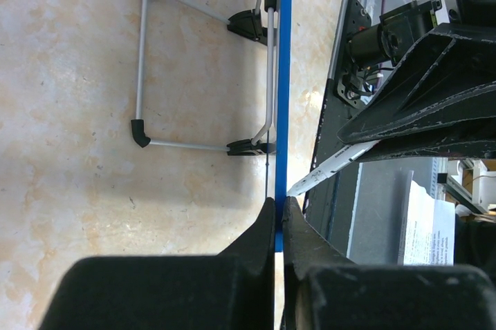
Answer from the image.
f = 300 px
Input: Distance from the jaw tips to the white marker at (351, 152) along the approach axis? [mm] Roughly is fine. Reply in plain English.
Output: Along where the gripper points, the separation between its tips and the white marker at (351, 152) is 40 millimeters.
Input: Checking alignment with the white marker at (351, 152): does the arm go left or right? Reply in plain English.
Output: The lateral correction needed for the white marker at (351, 152) is to the right.
